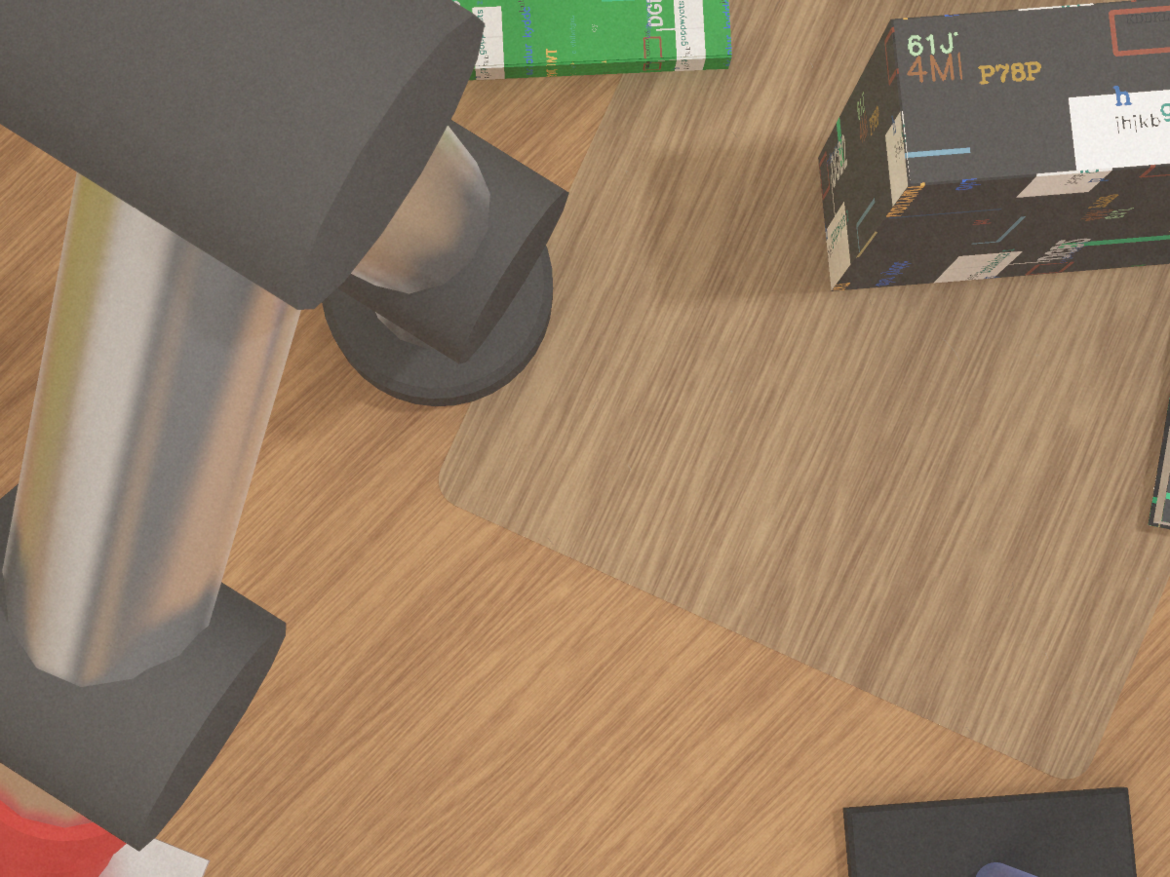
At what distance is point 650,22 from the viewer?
3.237 feet

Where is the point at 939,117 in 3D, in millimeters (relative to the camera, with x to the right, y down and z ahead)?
(127, -115, 789)

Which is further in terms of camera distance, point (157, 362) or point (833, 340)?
point (833, 340)

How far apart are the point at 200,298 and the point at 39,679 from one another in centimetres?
15.1

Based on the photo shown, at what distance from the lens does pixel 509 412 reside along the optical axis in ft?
3.23

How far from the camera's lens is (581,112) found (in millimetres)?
1002

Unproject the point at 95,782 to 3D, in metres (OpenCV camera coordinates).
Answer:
(-0.135, 0.095, 0.608)

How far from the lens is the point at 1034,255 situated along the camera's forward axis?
0.95 meters

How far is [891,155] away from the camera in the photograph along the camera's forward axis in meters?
0.81

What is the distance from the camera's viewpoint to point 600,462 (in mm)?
983

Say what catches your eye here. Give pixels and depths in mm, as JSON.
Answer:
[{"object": "box", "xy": [1003, 147], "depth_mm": 789}]

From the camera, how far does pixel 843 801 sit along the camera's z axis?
970 mm

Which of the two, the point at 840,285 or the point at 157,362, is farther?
the point at 840,285

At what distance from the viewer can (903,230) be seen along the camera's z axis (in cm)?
86.7

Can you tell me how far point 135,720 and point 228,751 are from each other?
14.64 inches

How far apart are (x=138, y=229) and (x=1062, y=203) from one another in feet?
1.47

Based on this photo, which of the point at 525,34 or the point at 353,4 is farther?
the point at 525,34
